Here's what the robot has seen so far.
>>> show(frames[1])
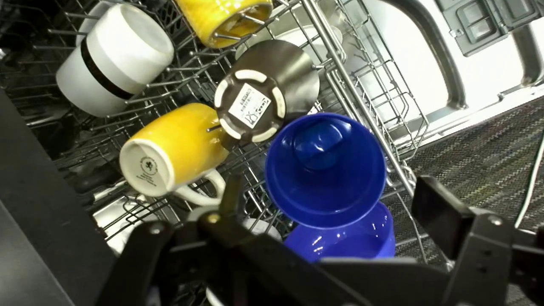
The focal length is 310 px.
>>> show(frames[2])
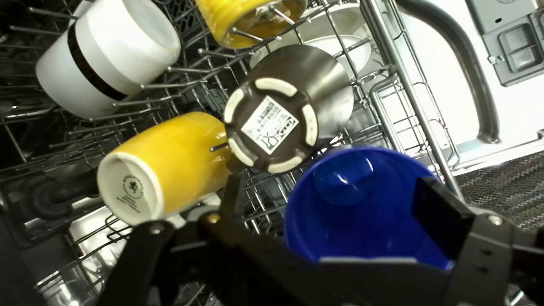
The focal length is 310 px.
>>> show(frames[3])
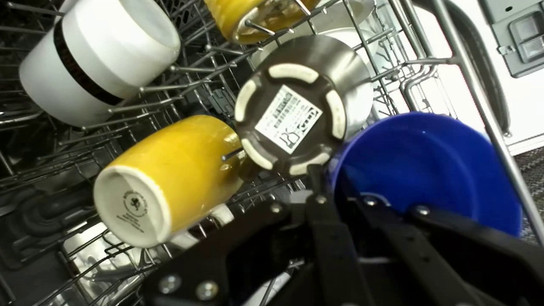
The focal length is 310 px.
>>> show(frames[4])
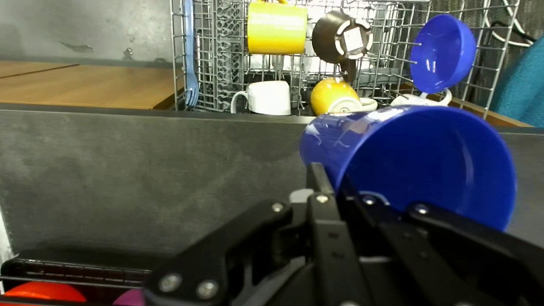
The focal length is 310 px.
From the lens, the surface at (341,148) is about 16.0 cm away.
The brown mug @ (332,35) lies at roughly 50.8 cm from the camera.
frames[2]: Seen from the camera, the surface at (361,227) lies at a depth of 26.0 cm.
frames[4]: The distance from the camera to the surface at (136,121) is 41.2 cm.
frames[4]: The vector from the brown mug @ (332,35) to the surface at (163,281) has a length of 49.8 cm.
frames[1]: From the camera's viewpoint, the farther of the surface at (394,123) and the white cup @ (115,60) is the surface at (394,123).
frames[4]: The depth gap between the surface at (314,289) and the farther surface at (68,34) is 114.2 cm.
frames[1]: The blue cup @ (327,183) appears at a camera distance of 33.3 cm.
